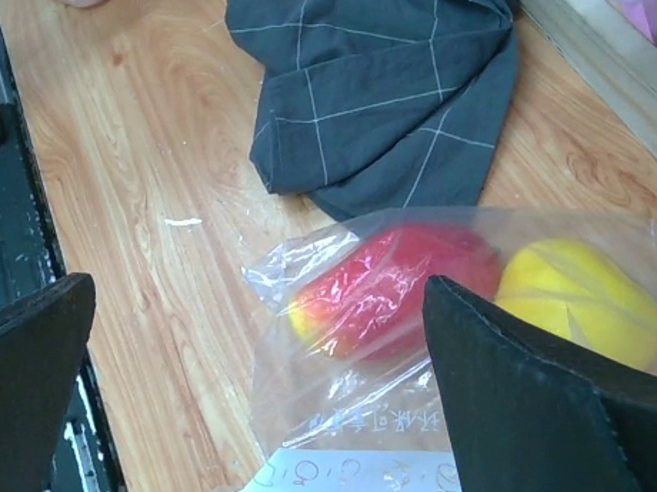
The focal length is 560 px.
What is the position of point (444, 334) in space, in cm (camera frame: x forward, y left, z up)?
(13.6, -2.7, -2.1)

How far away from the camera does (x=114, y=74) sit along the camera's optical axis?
511 millimetres

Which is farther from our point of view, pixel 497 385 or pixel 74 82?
pixel 74 82

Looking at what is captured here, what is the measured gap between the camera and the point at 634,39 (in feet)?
1.03

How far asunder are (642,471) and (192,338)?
353 mm

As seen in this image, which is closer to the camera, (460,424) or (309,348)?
(460,424)

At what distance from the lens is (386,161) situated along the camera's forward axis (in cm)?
38.1

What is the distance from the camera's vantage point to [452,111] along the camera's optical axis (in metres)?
0.37

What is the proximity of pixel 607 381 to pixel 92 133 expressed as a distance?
1.641 ft

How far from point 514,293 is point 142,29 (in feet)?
1.42

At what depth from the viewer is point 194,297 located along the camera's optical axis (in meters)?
0.40

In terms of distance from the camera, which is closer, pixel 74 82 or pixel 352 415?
pixel 352 415

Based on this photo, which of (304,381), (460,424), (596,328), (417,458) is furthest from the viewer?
(304,381)

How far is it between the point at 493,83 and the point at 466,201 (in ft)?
0.27

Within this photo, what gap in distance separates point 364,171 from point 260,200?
0.271 ft

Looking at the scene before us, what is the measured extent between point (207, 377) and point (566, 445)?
32.3 centimetres

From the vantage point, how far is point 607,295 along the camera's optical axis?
0.27 meters

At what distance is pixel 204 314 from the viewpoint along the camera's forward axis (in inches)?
15.53

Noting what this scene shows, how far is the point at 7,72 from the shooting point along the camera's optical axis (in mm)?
569

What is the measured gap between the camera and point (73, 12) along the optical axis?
567 mm

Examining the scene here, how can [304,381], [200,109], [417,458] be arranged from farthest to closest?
[200,109] > [304,381] > [417,458]

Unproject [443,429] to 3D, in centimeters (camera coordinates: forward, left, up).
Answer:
(20.9, -4.1, -6.6)

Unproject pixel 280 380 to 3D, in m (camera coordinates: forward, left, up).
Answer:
(0.358, 0.031, -0.085)
